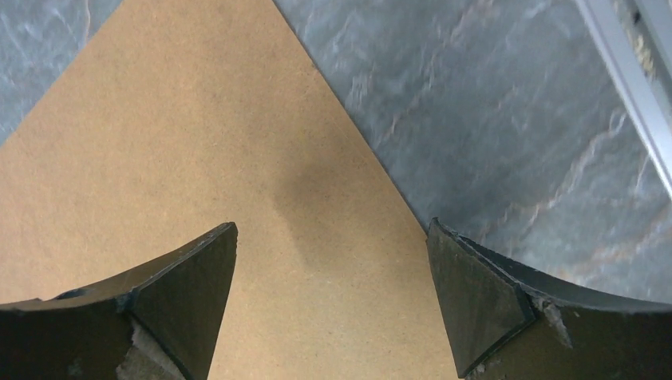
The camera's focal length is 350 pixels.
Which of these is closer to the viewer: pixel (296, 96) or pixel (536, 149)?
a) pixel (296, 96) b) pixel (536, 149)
b) pixel (536, 149)
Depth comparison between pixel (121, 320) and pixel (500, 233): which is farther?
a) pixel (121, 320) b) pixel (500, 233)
b) pixel (500, 233)
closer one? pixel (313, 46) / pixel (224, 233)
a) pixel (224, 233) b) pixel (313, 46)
a) pixel (224, 233)
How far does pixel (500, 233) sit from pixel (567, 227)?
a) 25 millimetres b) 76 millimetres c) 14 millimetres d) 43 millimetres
a) 25 millimetres
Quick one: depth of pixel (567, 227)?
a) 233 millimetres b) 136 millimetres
b) 136 millimetres
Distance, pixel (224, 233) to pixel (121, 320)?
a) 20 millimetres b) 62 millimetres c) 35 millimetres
b) 62 millimetres
